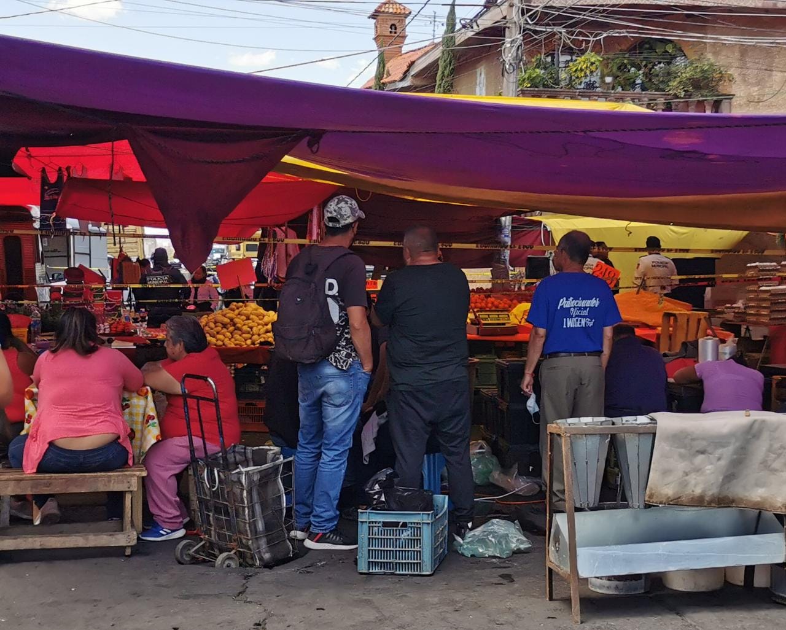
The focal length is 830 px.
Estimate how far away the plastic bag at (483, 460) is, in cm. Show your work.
Endpoints: (480, 440), (486, 485)
True size: about 37.8 cm
Size in the image = sqrt((486 - 480)^2 + (485 - 440)^2) = 45 px
Distance from the camera = focal length * true size / size in the image = 830 * 37.8 / 45 = 697.2 cm
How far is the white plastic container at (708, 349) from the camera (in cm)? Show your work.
Endpoints: (708, 336), (708, 361)
True size: about 18.0 cm
Size in the image = 361 - 336 = 25 px
Distance from the camera = focal length * true size / size in the image = 830 * 18.0 / 25 = 597.6 cm
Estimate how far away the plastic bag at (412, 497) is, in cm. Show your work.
Endpoints: (384, 498), (433, 500)
True size: about 28.0 cm
Size in the image = sqrt((433 - 384)^2 + (500 - 498)^2) = 49 px
Distance from the camera = focal length * true size / size in the image = 830 * 28.0 / 49 = 474.3 cm
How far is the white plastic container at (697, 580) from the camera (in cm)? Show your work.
Endpoints: (663, 583), (724, 579)
True size: about 32.9 cm
Size in the image = sqrt((724 - 663)^2 + (583 - 579)^2) = 61 px
Distance from the camera = focal length * true size / size in the image = 830 * 32.9 / 61 = 447.7 cm
